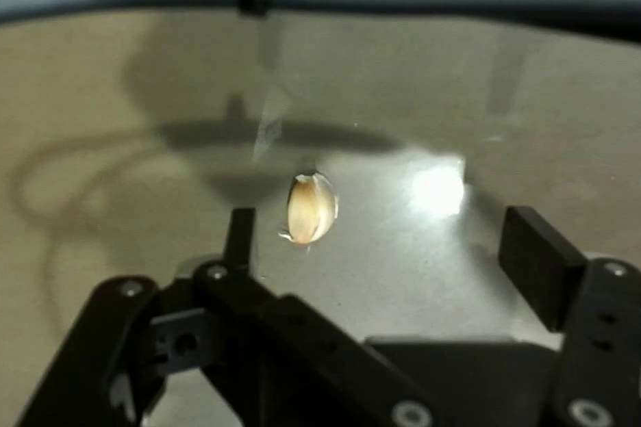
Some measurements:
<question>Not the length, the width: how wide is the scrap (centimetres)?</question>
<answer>Roughly 2.2 cm.</answer>
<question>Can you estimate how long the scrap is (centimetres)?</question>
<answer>It comes to about 3.2 cm.</answer>
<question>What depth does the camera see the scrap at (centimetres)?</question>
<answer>The scrap sits about 20.8 cm away.</answer>
